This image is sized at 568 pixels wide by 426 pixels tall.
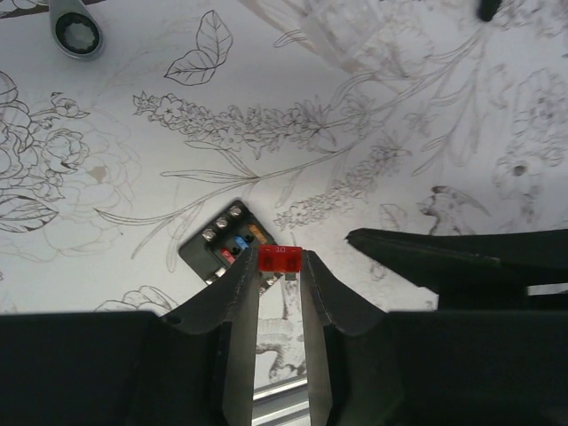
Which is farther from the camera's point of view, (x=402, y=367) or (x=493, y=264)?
(x=493, y=264)

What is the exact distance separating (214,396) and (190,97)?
25.8 cm

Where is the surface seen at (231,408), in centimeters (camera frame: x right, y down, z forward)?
(-1.2, 4.2, 7.5)

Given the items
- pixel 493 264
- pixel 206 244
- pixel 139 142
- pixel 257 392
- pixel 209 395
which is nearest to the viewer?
pixel 209 395

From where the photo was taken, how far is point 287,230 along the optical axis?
0.333 meters

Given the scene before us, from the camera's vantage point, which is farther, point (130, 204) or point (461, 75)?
point (461, 75)

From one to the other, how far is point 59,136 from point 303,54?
0.209 m

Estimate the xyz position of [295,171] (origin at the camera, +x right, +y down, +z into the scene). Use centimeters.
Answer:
(1.1, -4.0, 32.7)

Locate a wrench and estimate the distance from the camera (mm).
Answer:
(75, 27), 238 mm

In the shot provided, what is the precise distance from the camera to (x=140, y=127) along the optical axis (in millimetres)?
269

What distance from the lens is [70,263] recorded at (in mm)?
266

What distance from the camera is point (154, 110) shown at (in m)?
0.271

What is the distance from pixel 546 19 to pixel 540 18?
0.039 ft

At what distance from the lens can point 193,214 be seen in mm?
296

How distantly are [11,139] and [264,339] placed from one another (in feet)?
0.872

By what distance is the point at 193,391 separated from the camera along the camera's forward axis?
5.6 cm

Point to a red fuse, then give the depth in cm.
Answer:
(278, 258), 14.7 cm

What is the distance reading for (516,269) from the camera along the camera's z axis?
15.8cm

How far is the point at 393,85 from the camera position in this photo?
13.90 inches
